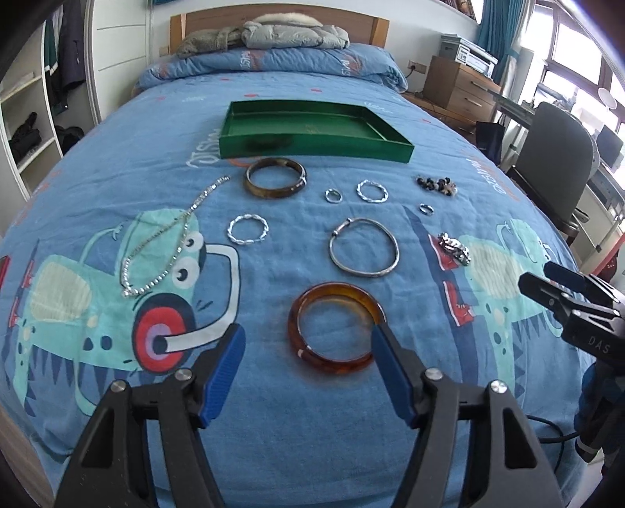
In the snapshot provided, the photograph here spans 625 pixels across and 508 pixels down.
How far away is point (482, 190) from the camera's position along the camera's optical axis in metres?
0.355

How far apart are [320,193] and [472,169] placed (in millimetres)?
408

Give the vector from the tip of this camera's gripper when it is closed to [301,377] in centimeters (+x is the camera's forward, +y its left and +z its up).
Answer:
(2.5, 0.5, -4.5)

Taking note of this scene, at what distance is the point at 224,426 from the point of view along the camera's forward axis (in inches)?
5.08

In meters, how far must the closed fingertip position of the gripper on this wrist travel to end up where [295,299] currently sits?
0.062

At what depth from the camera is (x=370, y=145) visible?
320mm

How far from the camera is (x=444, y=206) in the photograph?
0.952 feet

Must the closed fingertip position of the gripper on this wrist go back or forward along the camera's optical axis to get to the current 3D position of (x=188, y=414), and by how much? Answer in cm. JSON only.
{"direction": "back", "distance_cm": 7.3}

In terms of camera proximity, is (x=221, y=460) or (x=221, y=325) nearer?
(x=221, y=460)

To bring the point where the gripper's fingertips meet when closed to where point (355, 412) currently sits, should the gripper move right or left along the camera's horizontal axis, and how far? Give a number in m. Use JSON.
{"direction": "right", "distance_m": 0.033}

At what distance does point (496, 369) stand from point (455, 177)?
1.113 ft

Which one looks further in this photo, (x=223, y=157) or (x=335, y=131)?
(x=335, y=131)

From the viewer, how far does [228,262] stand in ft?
0.669

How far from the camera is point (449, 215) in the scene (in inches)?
11.03

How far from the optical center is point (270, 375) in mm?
155

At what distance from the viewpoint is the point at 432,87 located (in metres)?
1.359

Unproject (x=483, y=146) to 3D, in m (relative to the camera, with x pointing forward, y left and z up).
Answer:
(1.275, -1.296, 0.867)

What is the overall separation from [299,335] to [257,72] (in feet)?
4.150

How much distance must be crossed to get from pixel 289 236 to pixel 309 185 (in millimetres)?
84

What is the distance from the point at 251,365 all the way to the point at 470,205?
374 mm

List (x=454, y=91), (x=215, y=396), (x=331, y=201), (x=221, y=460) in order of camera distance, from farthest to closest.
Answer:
1. (x=454, y=91)
2. (x=331, y=201)
3. (x=221, y=460)
4. (x=215, y=396)

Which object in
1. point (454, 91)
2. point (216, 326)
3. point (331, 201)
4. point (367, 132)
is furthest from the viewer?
point (454, 91)

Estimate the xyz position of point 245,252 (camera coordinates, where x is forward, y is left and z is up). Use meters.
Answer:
(0.213, 0.058, 0.010)

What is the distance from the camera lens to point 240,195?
25.5cm

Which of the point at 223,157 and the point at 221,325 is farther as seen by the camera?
the point at 223,157

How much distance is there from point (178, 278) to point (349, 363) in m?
0.157

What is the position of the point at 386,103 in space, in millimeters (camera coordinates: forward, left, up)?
(688, -274, 570)
